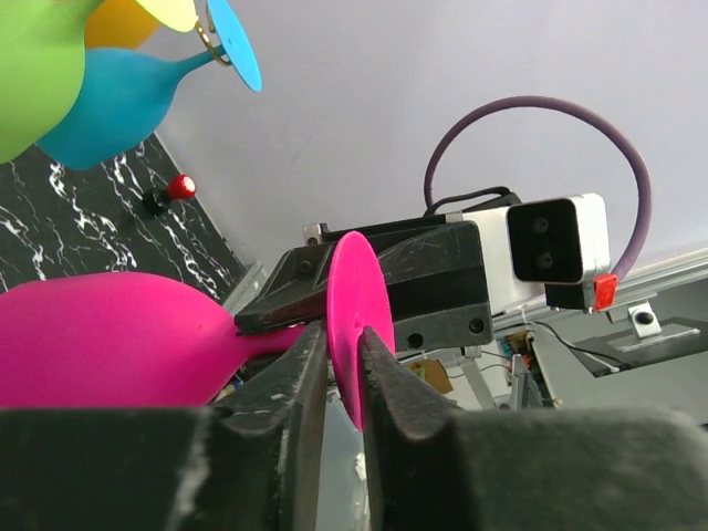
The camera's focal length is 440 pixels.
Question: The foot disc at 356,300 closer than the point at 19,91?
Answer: Yes.

